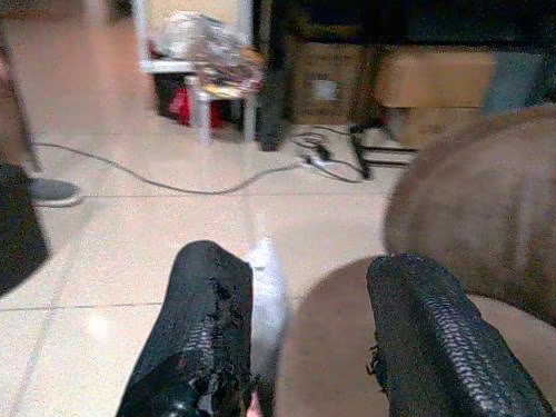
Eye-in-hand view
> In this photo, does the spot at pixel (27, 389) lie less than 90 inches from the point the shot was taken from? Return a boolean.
True
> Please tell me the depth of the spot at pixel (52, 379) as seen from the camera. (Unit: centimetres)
Seen from the camera, the spot at pixel (52, 379) lies at a depth of 103.1 centimetres.
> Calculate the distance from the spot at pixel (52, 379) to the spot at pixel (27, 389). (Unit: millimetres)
The Euclidean distance from the spot at pixel (52, 379) to the spot at pixel (27, 389) measures 55 millimetres.
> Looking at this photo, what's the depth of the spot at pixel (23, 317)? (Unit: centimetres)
The spot at pixel (23, 317) lies at roughly 117.8 centimetres from the camera.
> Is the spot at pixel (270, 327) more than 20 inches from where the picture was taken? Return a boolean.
True
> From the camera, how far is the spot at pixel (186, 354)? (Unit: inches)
Measured from the camera, the spot at pixel (186, 354) is 2.4 inches away.
